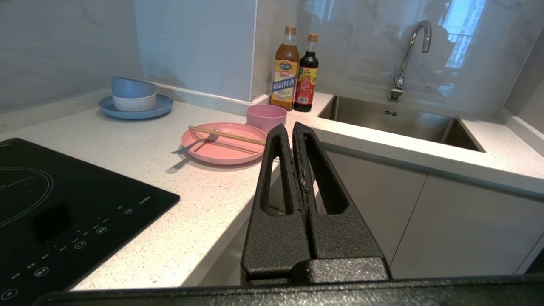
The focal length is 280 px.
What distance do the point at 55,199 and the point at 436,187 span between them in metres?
0.911

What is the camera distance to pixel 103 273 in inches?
12.95

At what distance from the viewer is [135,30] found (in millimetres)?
901

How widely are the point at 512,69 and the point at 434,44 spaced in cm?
31.3

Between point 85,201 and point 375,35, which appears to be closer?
point 85,201

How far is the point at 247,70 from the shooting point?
827mm

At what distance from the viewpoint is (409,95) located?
1.282 m

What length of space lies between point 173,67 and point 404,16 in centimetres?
97.3

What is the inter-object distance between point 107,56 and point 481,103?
1.469 m

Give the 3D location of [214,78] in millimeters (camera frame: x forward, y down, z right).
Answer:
(882, -250, -183)

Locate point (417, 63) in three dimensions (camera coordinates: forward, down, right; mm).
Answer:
(1210, -416, 655)

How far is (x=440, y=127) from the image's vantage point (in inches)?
46.07

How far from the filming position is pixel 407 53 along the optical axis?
3.902ft

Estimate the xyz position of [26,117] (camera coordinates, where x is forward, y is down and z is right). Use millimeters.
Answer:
(669, -95, -602)

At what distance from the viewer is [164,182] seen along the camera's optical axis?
515 millimetres

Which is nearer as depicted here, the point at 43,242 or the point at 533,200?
the point at 43,242

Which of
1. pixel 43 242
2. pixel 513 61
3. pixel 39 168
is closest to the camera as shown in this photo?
pixel 43 242

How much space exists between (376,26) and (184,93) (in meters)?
0.893

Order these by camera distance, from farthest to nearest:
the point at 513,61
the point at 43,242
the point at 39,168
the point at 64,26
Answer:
the point at 513,61
the point at 64,26
the point at 39,168
the point at 43,242

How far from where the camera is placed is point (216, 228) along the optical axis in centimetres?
41.8

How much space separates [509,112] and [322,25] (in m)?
0.859

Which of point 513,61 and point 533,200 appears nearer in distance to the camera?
point 533,200

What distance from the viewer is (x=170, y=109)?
33.91 inches
